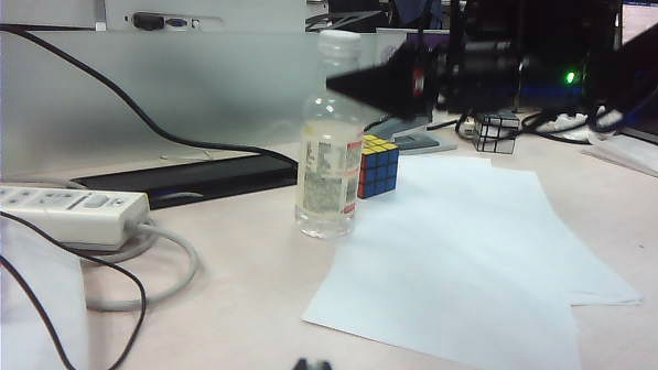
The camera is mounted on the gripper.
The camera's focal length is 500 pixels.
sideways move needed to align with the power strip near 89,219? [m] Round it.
left 0.22 meters
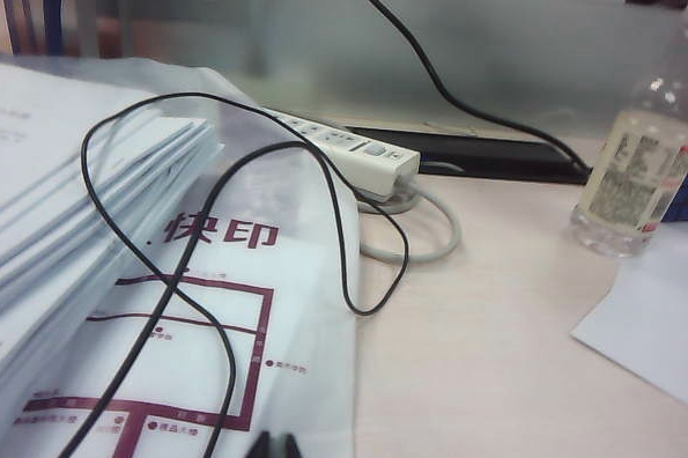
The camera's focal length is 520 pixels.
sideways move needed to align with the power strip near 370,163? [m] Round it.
right 0.04 meters
